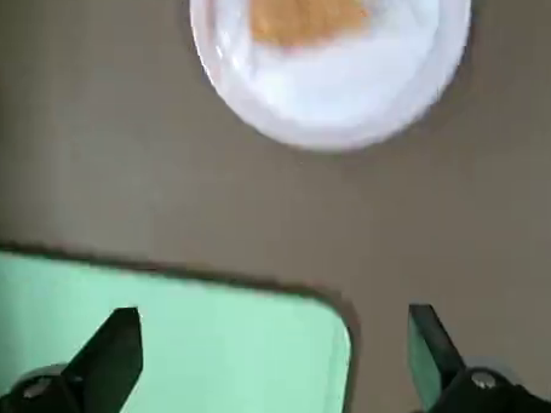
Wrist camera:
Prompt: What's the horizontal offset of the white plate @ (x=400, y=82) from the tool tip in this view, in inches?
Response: 2.9 in to the right.

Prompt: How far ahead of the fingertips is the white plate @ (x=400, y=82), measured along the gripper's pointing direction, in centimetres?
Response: Around 17.7 cm.

